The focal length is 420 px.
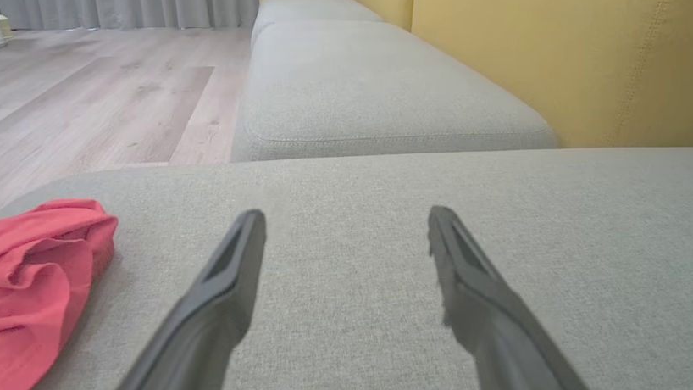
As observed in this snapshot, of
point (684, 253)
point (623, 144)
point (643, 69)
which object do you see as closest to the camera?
point (684, 253)

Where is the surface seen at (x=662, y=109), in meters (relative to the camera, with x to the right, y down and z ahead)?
(0.506, -0.137, 0.650)

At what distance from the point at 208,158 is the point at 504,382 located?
1.359m

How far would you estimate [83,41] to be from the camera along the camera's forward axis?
2.895m

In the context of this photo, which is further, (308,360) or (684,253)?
(684,253)

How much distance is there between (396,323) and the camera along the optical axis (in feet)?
0.879

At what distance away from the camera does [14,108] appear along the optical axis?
168.9cm

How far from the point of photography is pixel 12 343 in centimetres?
22.0

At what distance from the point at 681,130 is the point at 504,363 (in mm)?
812

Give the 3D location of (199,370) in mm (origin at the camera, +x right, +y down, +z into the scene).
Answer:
(-24, 28, 67)

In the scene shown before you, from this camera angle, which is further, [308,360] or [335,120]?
[335,120]

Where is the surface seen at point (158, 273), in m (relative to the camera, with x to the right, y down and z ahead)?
(-0.139, 0.058, 0.306)

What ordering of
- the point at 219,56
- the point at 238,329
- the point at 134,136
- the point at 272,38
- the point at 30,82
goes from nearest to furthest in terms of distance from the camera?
the point at 238,329 → the point at 272,38 → the point at 134,136 → the point at 30,82 → the point at 219,56

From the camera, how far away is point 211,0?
3454 millimetres

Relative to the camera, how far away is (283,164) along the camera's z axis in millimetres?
491

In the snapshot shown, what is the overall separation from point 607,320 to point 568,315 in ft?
0.083

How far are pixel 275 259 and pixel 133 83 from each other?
2084 millimetres

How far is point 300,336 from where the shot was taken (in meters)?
0.260

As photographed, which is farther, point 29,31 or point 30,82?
point 29,31

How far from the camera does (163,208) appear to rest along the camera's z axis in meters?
0.391

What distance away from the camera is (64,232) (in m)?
0.275

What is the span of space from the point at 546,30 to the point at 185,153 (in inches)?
42.74

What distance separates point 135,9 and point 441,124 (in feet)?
11.861
